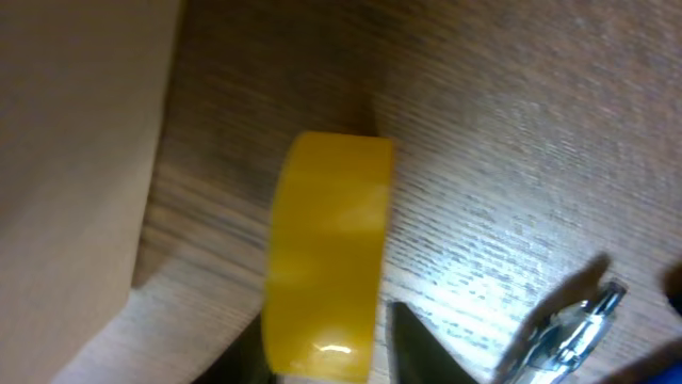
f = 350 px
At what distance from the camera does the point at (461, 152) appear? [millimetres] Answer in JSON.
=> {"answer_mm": 95}
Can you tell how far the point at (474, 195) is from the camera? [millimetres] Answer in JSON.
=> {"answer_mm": 100}
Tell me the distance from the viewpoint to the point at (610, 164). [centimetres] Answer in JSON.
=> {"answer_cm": 8.9}
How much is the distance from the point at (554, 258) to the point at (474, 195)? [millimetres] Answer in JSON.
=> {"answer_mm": 33}
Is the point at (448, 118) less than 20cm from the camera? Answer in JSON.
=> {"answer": true}
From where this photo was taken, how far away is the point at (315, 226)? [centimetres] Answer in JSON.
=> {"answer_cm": 6.4}
